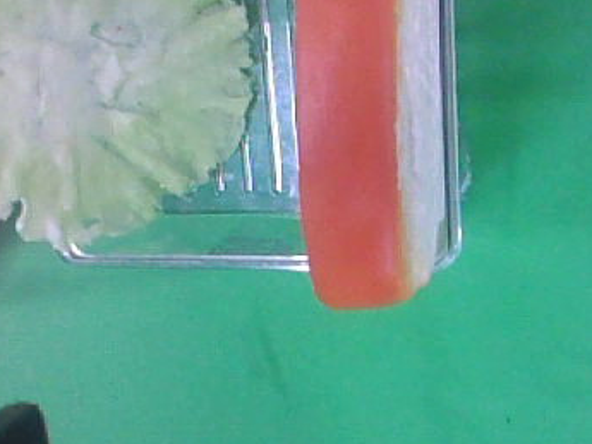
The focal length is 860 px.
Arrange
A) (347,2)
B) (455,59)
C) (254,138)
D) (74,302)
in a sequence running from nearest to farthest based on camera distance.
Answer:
(347,2), (455,59), (254,138), (74,302)

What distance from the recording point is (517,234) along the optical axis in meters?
0.30

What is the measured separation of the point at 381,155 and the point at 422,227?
32 millimetres

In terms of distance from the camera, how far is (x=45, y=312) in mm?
364

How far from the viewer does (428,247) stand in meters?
0.20

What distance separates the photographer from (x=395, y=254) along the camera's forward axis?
17.3cm

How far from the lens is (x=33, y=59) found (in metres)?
0.27

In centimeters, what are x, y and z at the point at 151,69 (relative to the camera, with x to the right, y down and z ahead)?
(-4.9, -5.2, 29.9)

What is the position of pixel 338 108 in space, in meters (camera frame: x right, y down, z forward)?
(0.008, -0.021, 0.159)

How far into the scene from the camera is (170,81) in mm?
302

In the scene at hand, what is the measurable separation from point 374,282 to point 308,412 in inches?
6.91

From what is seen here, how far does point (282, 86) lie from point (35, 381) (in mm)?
170

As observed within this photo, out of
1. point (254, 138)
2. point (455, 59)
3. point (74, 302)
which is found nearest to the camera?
point (455, 59)

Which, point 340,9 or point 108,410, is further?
point 108,410

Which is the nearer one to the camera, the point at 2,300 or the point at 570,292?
the point at 570,292

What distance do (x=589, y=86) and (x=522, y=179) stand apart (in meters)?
0.04

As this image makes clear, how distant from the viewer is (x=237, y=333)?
13.40 inches

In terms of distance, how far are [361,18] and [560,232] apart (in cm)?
16.3

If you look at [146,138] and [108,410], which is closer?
[146,138]

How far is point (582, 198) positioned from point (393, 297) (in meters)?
0.14

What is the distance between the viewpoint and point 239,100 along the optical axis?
1.003 ft

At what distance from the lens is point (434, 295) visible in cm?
31.2

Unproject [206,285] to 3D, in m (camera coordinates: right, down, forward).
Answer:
(-0.035, 0.025, 0.339)
